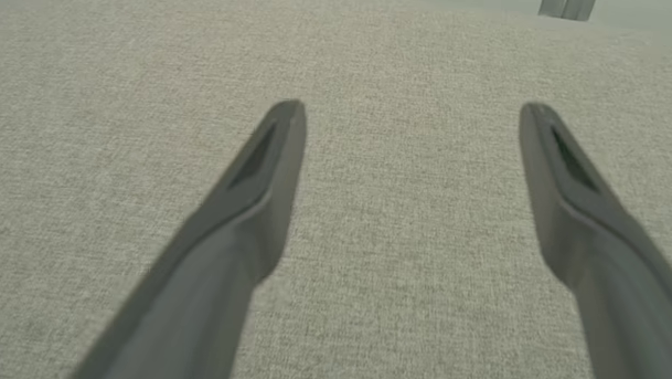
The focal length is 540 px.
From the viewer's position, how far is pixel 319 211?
0.25 meters

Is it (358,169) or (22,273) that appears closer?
(22,273)

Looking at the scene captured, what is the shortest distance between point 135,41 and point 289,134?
30.1 centimetres

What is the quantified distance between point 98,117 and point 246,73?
8.4cm

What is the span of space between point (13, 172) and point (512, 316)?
0.23 meters

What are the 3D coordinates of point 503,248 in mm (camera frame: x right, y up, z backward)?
(74, -26, -239)

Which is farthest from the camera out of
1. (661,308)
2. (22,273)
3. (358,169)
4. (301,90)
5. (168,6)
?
(168,6)

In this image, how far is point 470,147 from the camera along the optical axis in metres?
0.28

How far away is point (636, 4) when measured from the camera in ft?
2.23

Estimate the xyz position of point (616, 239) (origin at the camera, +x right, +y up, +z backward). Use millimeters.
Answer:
(38, -7, -72)

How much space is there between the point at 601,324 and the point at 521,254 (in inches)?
6.81

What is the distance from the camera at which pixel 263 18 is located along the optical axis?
1.271ft

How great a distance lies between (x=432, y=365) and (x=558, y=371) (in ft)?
0.15

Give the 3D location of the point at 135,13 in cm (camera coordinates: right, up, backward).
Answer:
(-14.5, 12.7, -38.7)

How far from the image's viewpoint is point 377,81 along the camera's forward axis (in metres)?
0.33

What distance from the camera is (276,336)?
21.2 cm

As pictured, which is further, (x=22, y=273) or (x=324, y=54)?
(x=324, y=54)

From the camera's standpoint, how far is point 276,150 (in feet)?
0.30

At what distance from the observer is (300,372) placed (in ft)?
0.67

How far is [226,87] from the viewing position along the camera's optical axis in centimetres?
31.6

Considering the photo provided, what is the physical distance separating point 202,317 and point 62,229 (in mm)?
199

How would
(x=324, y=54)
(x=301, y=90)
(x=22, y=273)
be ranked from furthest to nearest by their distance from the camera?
(x=324, y=54)
(x=301, y=90)
(x=22, y=273)

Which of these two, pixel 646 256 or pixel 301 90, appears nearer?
pixel 646 256
